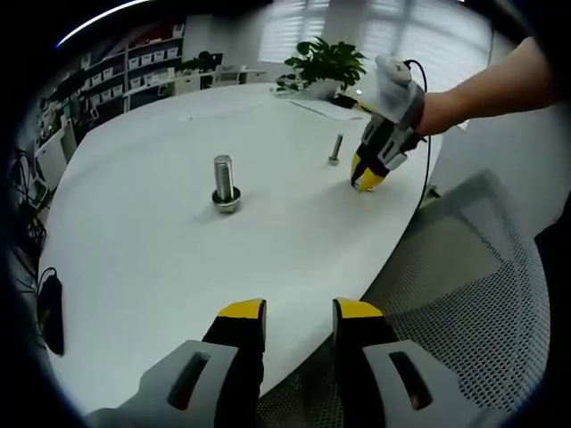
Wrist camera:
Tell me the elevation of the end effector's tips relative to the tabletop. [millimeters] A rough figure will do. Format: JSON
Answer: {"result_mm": 44}
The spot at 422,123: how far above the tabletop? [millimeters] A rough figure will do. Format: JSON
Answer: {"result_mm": 145}
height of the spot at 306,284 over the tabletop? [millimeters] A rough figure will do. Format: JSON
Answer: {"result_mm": 0}
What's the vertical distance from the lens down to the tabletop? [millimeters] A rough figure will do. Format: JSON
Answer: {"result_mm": 168}
